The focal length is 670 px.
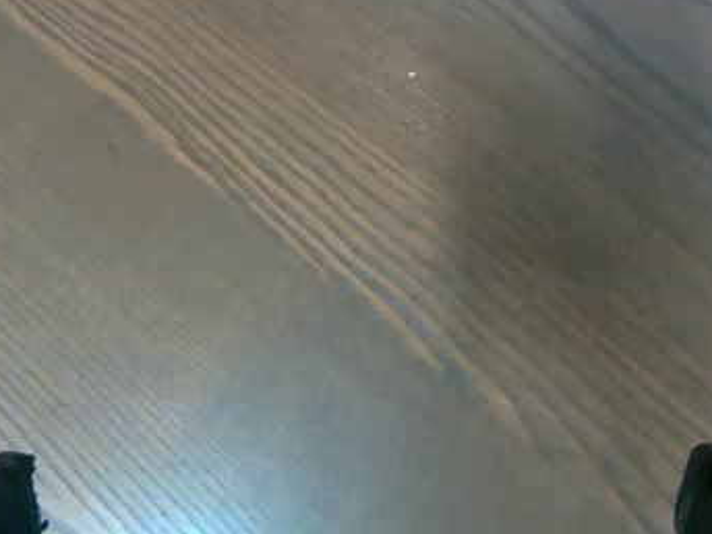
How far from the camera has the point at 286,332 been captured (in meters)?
0.372

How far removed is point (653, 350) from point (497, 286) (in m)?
0.091

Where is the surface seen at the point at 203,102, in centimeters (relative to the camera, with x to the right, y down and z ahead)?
(-9.2, -10.0, 40.2)

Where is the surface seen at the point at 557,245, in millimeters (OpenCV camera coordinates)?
(115, -13, 384)

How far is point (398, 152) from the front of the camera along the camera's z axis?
1.299ft

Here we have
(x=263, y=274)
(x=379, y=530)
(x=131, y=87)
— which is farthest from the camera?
(x=131, y=87)

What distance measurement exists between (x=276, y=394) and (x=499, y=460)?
123 mm

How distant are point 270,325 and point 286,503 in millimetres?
94

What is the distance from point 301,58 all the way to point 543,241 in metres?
0.182

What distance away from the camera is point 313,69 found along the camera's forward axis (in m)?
0.408

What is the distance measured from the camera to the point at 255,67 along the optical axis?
40.8cm

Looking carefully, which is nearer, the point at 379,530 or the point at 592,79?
the point at 379,530

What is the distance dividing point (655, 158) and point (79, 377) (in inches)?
13.85

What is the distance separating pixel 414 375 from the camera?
36.8 centimetres

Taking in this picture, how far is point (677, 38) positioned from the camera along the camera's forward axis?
41.4 cm

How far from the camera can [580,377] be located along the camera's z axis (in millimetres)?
368

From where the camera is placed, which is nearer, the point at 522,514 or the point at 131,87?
the point at 522,514

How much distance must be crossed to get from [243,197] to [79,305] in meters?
0.110

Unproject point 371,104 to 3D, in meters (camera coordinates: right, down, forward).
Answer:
(0.009, -0.098, 0.403)

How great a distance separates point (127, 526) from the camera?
34.9 cm

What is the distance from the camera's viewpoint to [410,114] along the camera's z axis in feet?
1.317

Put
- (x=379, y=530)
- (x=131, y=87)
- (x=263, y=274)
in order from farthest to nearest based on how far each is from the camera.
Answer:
(x=131, y=87), (x=263, y=274), (x=379, y=530)

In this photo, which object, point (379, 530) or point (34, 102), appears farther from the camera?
point (34, 102)
